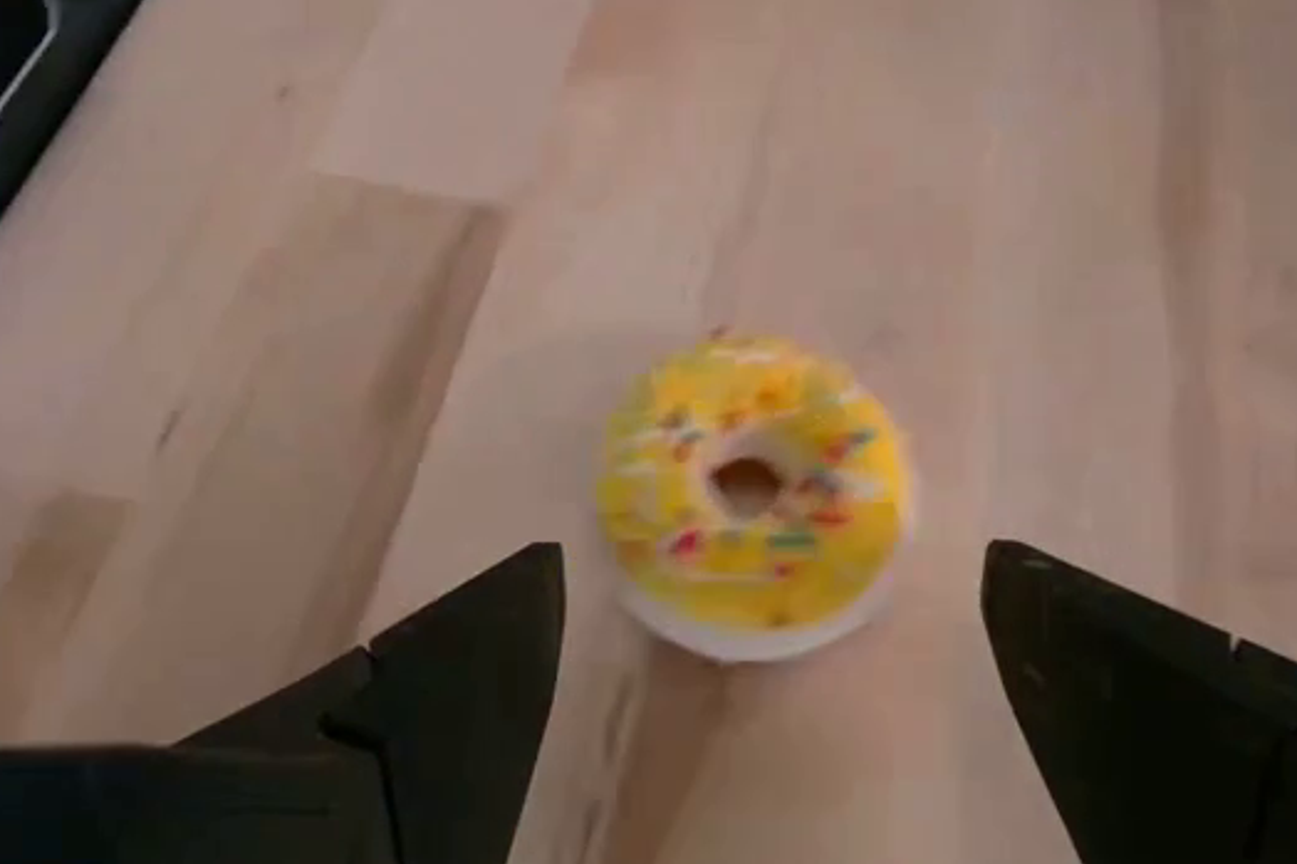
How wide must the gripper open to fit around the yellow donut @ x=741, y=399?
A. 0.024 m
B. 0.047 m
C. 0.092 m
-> B.
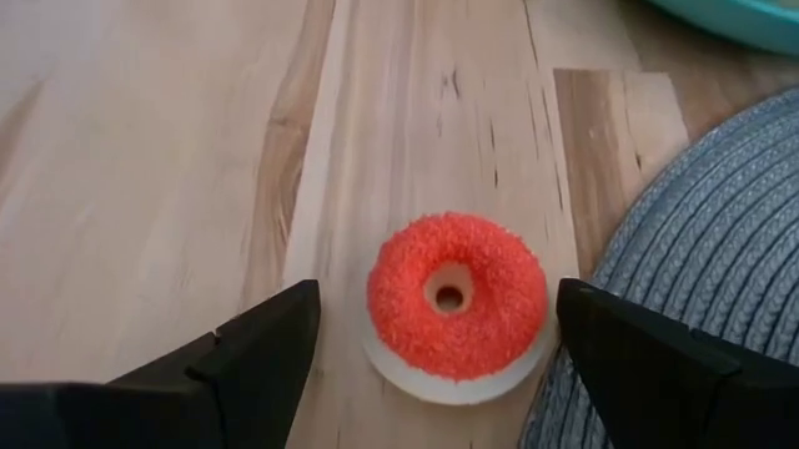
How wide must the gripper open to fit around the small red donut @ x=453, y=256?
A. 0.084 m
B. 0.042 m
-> B.
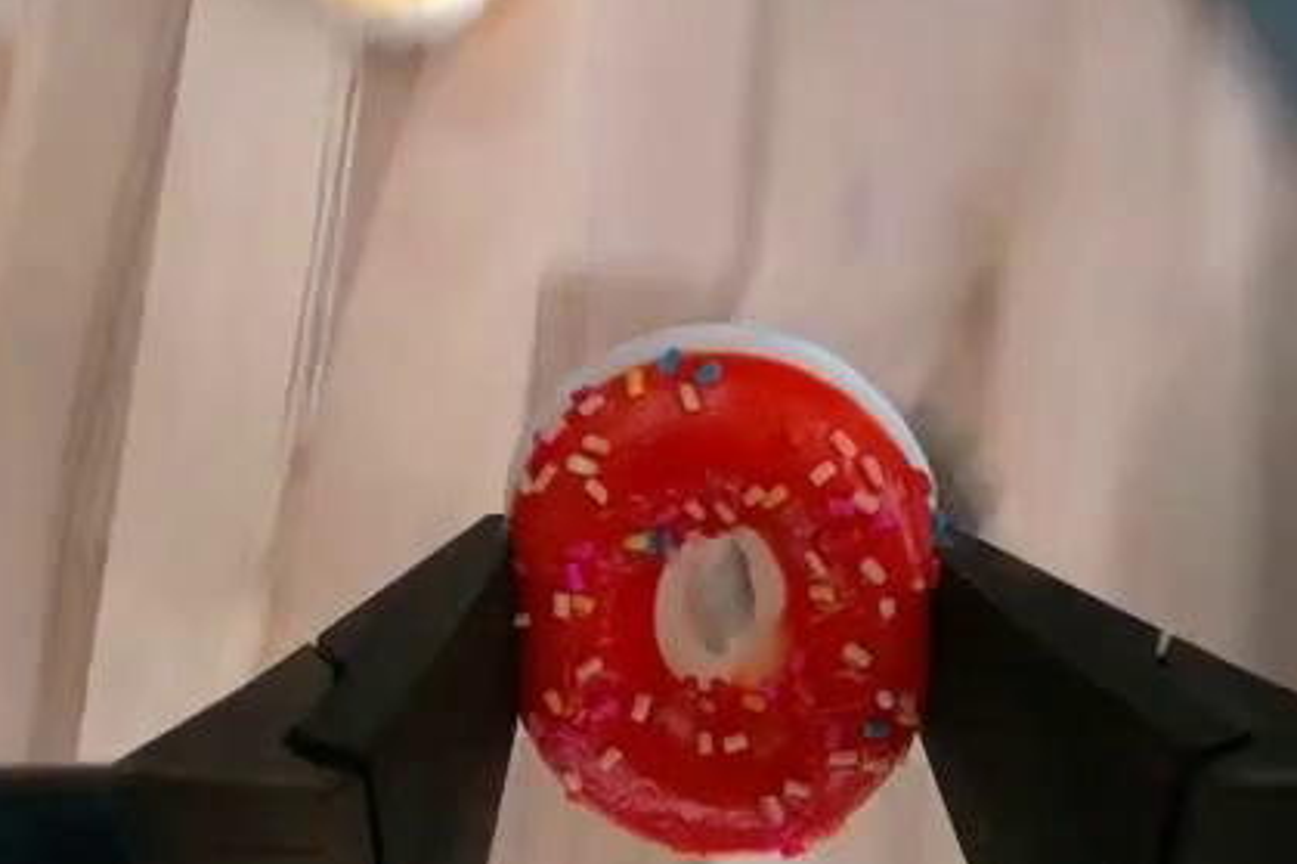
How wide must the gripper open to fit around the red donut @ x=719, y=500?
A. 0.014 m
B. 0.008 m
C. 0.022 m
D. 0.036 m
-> D.
